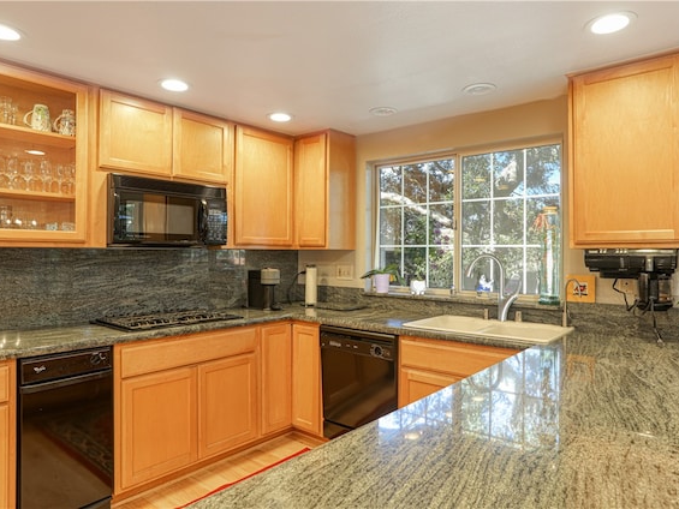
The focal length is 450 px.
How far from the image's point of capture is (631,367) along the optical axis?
164 cm

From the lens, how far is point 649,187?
2.06m

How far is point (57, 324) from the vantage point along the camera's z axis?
8.53 feet

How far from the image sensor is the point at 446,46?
199cm

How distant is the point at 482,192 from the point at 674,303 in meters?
1.30

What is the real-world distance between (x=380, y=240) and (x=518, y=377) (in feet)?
7.41

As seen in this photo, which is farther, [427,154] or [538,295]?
[427,154]

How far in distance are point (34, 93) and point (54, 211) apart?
0.63 m

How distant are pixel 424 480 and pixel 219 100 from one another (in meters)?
2.52

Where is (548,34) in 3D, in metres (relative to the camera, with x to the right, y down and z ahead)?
(0.88, -0.92, 1.87)

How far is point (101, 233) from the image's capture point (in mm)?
2521

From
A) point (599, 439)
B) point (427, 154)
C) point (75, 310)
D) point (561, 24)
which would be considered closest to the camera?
point (599, 439)

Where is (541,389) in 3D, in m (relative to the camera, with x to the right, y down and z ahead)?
(0.62, 0.41, 1.37)

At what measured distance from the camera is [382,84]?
2466 mm

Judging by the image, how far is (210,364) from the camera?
2686 millimetres

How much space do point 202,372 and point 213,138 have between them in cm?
152

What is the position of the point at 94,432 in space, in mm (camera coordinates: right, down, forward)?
(-1180, 860, 2202)

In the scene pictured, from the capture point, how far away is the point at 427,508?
71 cm

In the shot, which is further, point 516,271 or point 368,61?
point 516,271

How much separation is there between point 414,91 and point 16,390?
244 centimetres

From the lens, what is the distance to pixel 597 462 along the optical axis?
0.87 meters

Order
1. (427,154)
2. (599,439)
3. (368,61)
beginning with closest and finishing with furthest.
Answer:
1. (599,439)
2. (368,61)
3. (427,154)

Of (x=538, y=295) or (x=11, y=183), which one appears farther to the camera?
(x=538, y=295)
